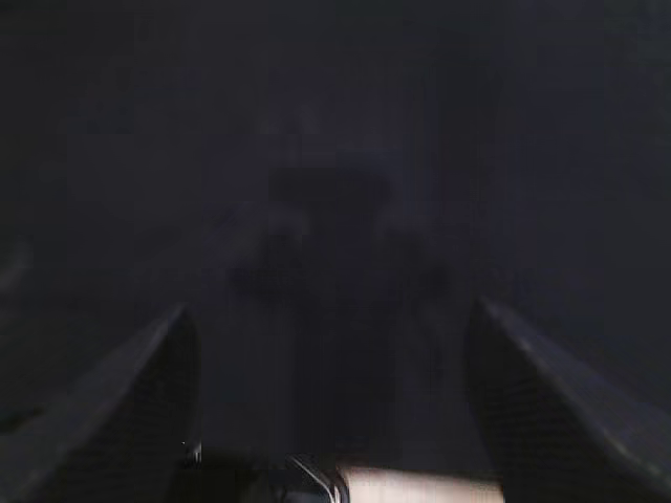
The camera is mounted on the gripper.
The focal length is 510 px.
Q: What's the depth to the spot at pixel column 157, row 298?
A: 0.295 m
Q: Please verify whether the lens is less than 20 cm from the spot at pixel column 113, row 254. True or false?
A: false
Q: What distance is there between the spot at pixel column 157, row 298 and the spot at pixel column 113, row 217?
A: 0.059 m
